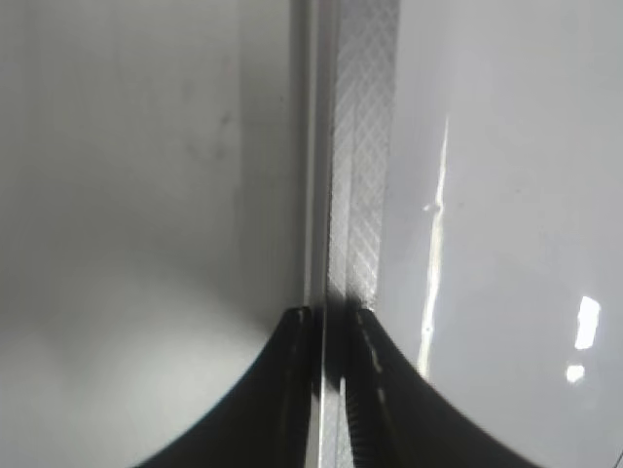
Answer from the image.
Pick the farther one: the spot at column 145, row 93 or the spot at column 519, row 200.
spot at column 519, row 200
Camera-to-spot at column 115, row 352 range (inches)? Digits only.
4.7
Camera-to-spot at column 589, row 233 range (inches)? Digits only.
5.9
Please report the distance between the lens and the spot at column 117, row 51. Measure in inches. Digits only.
3.9
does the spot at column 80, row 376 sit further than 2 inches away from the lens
Yep
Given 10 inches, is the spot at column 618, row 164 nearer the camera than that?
Yep
